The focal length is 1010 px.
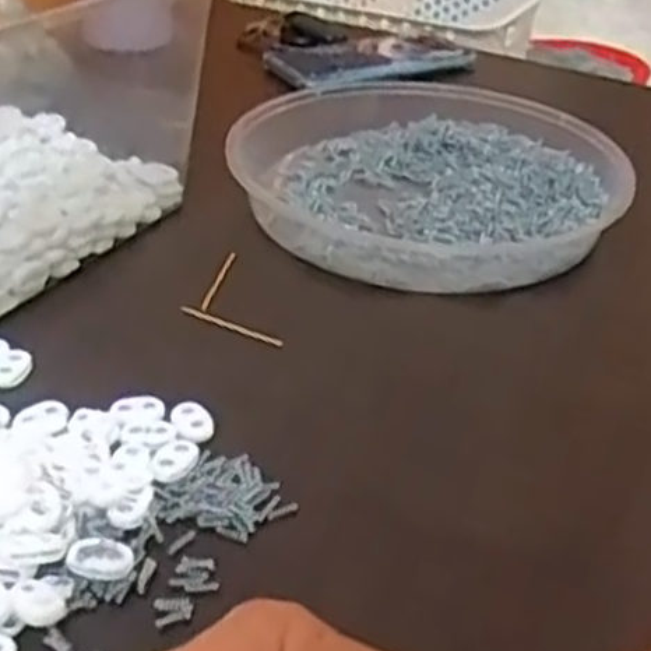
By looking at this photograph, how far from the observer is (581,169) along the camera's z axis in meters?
0.611

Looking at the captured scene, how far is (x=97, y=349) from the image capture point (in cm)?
46.9

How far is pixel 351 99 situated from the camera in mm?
665

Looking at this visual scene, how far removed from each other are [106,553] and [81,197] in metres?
0.236

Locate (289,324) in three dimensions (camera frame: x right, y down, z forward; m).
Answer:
(-0.017, -0.001, 0.495)

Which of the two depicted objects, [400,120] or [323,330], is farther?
[400,120]

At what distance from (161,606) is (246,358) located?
0.148m

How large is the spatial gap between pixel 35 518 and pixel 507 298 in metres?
0.268

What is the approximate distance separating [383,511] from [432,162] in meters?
0.305

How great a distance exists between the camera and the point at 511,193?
59.4cm

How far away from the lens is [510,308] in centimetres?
51.9

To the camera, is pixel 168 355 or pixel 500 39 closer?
pixel 168 355

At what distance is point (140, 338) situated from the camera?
0.480 m

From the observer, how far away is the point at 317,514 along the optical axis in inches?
15.44

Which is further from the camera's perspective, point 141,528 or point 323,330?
point 323,330

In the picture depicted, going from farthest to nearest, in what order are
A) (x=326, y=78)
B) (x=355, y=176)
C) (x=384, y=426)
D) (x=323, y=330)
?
1. (x=326, y=78)
2. (x=355, y=176)
3. (x=323, y=330)
4. (x=384, y=426)

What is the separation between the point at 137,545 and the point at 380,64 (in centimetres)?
52.4

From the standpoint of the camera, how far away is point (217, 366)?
46.1 cm

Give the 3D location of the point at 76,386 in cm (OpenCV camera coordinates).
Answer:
(-10.7, 2.6, 44.2)

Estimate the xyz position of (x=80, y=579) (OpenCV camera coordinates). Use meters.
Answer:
(-0.082, 0.085, 0.351)

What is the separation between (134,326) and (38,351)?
4.8 centimetres

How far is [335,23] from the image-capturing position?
3.122 ft

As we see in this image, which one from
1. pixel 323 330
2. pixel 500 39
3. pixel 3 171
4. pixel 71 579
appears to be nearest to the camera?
pixel 71 579
